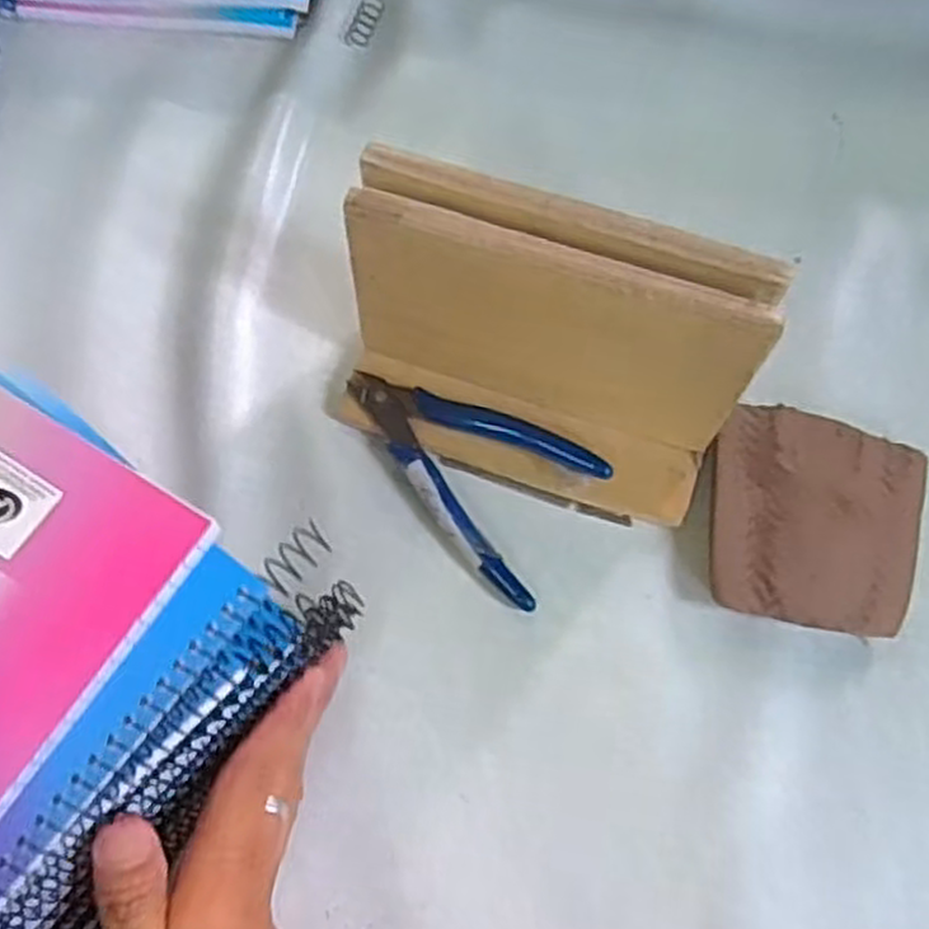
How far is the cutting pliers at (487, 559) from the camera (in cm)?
39.0
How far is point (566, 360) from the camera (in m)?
0.321
